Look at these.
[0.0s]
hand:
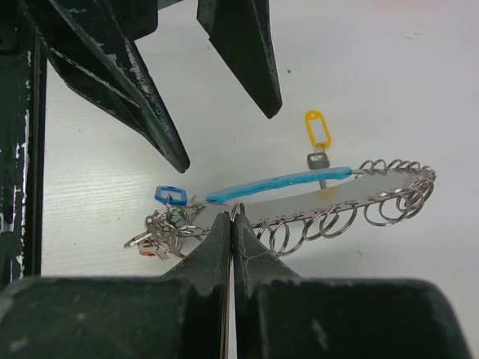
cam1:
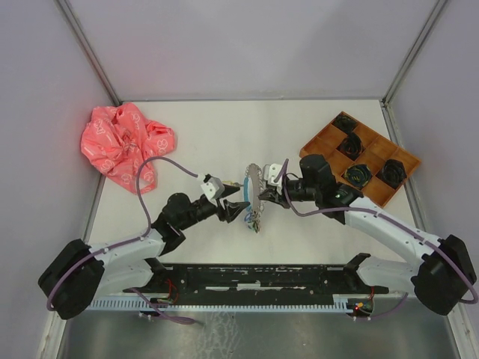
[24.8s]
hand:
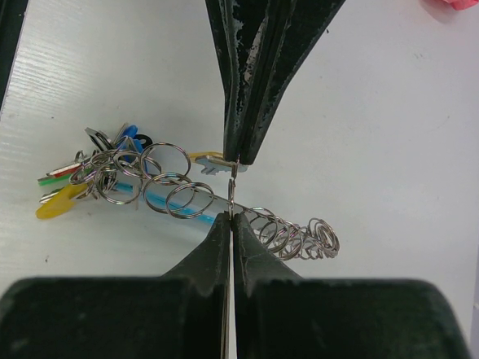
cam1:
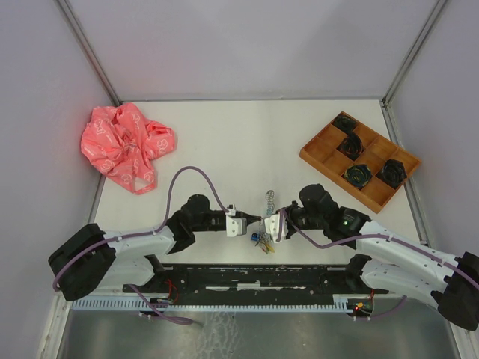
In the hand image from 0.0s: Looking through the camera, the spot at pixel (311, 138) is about 35.5 cm away.
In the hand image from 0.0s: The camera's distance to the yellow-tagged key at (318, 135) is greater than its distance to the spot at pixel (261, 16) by 21.0 cm.
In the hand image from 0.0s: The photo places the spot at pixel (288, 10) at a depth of 40.2 cm.
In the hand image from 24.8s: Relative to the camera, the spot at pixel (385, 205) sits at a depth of 41.2 cm.
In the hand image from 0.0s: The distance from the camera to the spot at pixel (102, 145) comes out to 31.8 cm.
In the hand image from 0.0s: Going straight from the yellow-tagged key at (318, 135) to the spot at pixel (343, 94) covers 6.6 cm.
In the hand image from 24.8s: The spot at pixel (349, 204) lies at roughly 37.5 cm from the camera.
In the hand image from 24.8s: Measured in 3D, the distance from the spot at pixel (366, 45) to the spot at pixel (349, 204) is 19.7 cm.
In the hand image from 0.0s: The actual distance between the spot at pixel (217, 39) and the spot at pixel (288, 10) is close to 27.2 cm.
